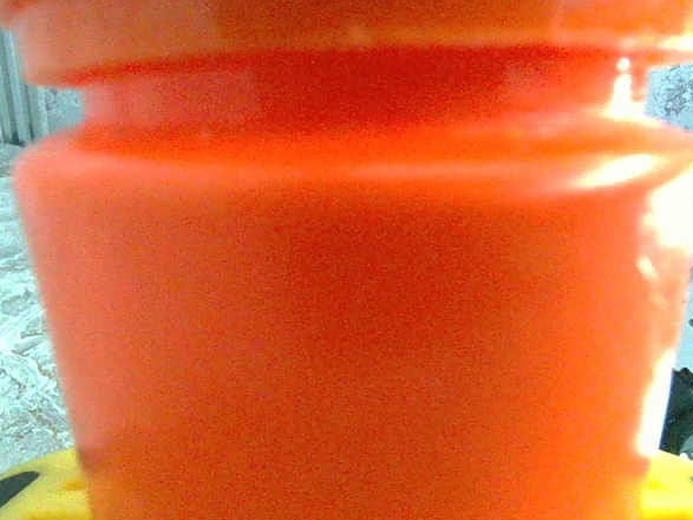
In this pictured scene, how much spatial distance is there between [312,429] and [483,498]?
18 mm

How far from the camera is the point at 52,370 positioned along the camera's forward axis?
0.377 m

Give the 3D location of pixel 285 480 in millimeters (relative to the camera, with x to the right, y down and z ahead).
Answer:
(-6, 21, 44)

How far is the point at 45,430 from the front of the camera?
1.109 ft

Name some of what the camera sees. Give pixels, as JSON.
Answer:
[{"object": "orange bottle", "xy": [350, 325]}]

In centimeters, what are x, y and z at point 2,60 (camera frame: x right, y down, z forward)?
(-43.8, -25.4, 58.9)

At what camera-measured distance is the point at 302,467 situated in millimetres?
44

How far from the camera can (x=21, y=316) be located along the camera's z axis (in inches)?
16.13

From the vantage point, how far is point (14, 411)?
34.3cm

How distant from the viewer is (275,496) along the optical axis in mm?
44

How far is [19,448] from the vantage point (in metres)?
0.324

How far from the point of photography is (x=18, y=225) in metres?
0.497
